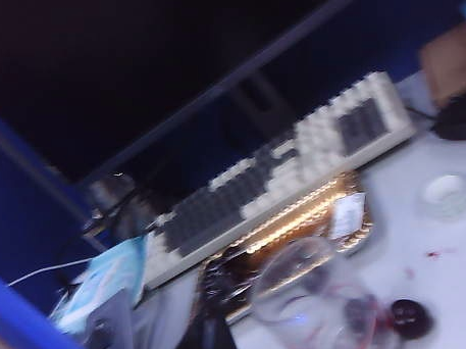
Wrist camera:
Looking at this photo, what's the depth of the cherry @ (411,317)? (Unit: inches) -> around 13 inches
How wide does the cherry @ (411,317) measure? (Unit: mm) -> around 29 millimeters
